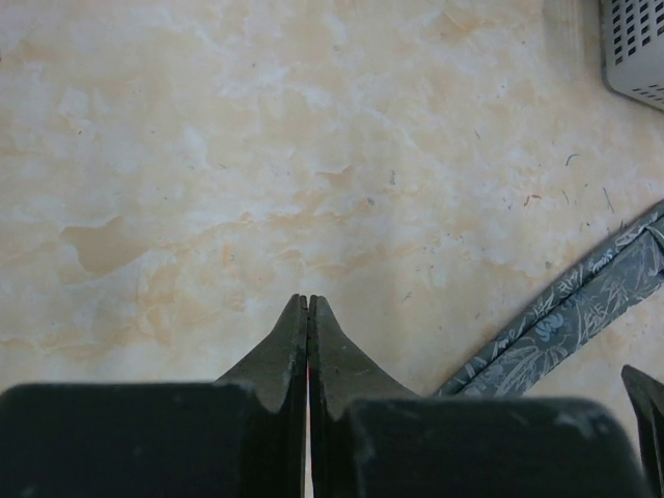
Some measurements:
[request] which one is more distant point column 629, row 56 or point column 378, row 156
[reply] point column 629, row 56
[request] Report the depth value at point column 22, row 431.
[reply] 1.3 in
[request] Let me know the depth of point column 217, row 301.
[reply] 9.9 in
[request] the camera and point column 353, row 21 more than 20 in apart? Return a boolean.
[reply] false
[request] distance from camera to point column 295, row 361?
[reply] 3.7 in
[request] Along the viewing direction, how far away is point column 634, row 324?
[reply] 15.9 in
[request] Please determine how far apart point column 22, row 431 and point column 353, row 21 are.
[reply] 13.4 in
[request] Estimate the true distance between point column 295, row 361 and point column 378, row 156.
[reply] 9.4 in
